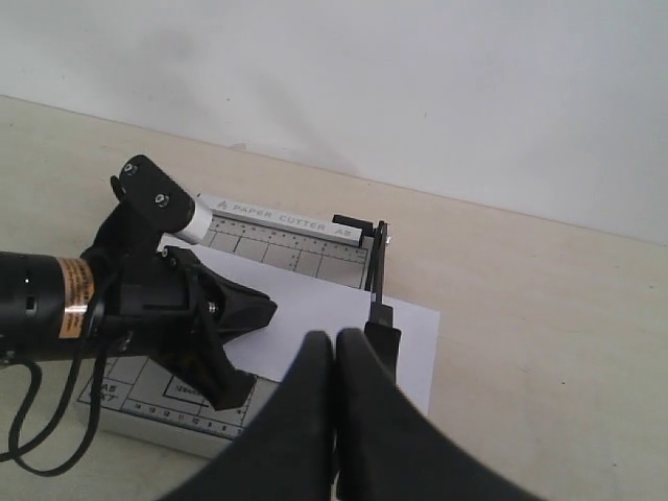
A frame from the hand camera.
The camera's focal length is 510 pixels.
Measured from the camera, pixel column 68, row 87 sits behind pixel column 650, row 45 by 20.0 centimetres.
From where the picture was taken, pixel column 478, row 126 is about 54.1 centimetres away.
The actual distance between pixel column 363, row 225 and the blade near column 380, row 270 is close to 11.3 centimetres.
Measured from the camera, pixel column 561, row 271 is 53.8 centimetres away.
